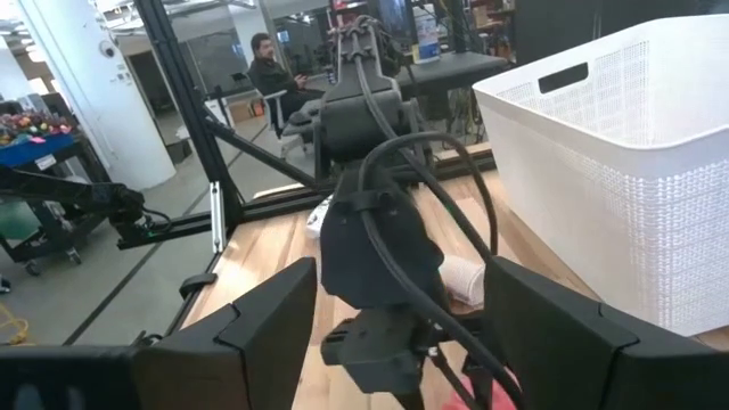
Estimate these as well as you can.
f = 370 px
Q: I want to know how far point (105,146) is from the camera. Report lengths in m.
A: Point (105,146) sits 3.71 m from the camera.
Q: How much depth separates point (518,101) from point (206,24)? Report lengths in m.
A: With point (518,101) set to zero depth, point (206,24) sits at 3.54 m.
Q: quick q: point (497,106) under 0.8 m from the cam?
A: yep
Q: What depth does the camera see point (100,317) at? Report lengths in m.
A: The range from the camera to point (100,317) is 2.14 m.
